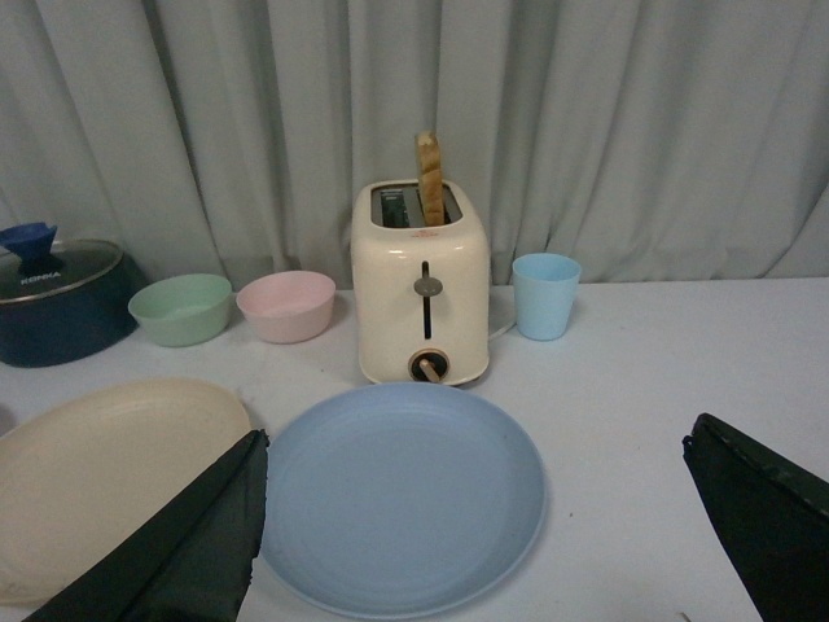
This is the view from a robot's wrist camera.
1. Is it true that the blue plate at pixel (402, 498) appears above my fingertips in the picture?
No.
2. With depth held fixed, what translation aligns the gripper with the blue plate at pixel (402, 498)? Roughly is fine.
Left: 1 inch, then down: 10 inches.
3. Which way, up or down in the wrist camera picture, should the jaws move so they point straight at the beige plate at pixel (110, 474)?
Down.
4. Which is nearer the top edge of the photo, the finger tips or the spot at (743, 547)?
The finger tips are nearer the top of the photo than the spot at (743, 547).
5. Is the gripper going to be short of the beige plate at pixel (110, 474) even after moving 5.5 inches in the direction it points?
Yes.
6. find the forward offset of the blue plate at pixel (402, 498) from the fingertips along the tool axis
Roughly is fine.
8 inches.
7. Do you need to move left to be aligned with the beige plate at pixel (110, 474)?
Yes.
